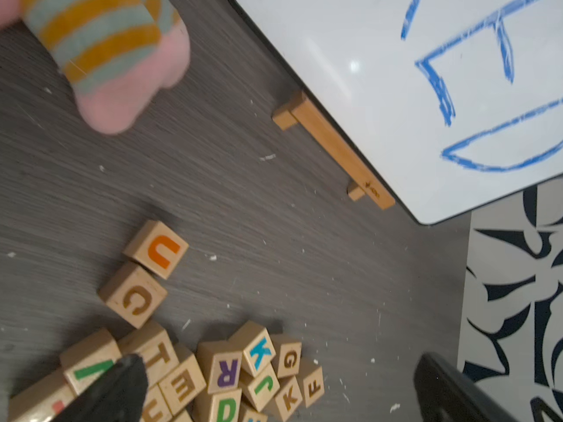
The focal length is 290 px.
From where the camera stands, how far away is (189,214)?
25.9 centimetres

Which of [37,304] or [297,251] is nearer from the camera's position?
[37,304]

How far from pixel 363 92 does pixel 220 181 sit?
0.165 meters

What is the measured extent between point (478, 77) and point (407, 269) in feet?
1.147

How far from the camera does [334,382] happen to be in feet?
1.284

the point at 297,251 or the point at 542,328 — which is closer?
the point at 297,251

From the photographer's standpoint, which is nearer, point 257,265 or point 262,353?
point 262,353

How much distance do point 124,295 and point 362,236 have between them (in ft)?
1.113

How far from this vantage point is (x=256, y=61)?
316 mm

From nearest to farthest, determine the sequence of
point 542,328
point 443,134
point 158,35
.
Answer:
point 158,35 → point 443,134 → point 542,328

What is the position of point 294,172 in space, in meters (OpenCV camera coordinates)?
(0.015, -0.043, 0.352)

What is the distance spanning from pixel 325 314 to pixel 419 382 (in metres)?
0.298

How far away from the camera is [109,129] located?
194mm

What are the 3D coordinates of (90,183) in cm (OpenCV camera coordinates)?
(-13.9, -1.9, 20.8)

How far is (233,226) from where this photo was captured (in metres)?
0.291

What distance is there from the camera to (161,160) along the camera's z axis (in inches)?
9.57

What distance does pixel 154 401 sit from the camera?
8.14 inches

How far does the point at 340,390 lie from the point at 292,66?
382 millimetres

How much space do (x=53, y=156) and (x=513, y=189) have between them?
50.8 cm

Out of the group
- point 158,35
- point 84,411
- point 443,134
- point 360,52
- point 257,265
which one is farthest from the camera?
point 443,134

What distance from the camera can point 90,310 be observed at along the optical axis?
206 millimetres

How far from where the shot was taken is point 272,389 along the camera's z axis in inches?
11.06

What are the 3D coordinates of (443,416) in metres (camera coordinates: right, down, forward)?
(0.043, 0.051, 0.080)
